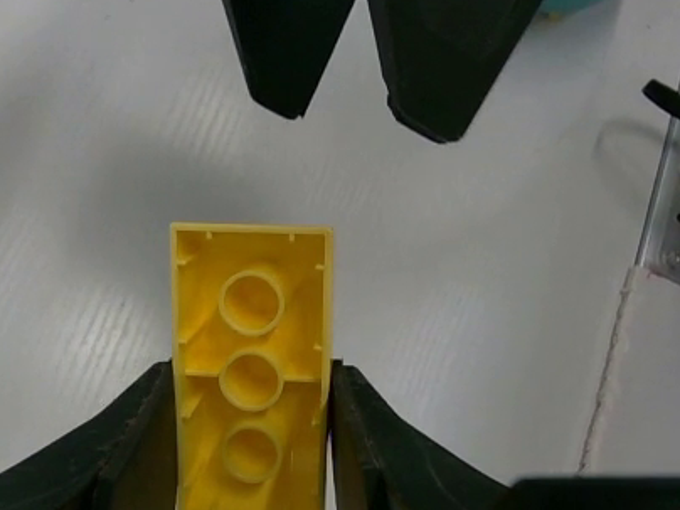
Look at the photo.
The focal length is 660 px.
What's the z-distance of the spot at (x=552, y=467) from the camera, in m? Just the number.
0.372

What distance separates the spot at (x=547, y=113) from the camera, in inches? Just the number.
16.9

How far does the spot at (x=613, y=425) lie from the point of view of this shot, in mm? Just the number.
387

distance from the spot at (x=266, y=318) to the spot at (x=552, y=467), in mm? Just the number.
297

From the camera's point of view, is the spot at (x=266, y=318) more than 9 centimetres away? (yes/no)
Yes

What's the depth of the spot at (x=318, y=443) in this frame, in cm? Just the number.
13.0

